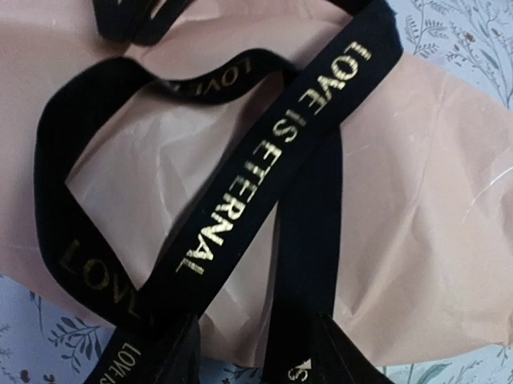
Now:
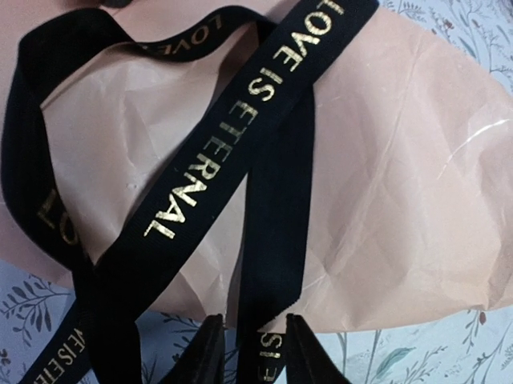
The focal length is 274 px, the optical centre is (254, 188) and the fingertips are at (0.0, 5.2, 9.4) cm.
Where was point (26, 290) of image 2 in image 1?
[75, 321]
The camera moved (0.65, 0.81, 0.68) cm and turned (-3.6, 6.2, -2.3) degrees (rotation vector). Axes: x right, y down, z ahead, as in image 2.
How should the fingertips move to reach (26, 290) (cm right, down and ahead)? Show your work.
In image 1: (75, 321)
Lens distortion: too large to triangulate
Depth by eye ≈ 10.2 cm
Right of the camera ≈ -12.0 cm
Down from the camera ≈ 5.4 cm
Offset = (right, down, depth) - fingertips = (-12.0, 5.4, 10.2) - (0.0, 5.2, 9.4) = (-12.0, 0.2, 0.8) cm
Between the fingers? no
